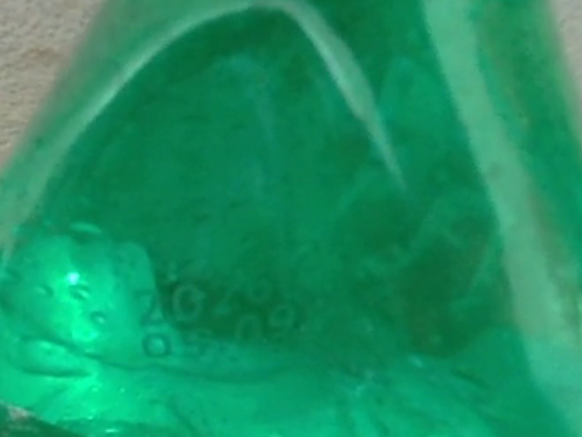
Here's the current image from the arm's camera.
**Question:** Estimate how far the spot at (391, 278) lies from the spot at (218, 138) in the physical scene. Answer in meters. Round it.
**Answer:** Somewhere around 0.02 meters.

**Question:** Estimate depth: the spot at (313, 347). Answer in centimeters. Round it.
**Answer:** I'd estimate 6 centimeters.

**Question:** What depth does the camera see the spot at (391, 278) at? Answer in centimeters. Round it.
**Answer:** Roughly 7 centimeters from the viewpoint.

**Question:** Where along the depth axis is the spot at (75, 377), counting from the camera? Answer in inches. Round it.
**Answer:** 2 inches or so.

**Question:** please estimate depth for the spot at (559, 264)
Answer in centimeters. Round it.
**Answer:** The camera is 8 centimeters from the spot at (559, 264).

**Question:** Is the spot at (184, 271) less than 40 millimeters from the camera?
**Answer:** Nope.

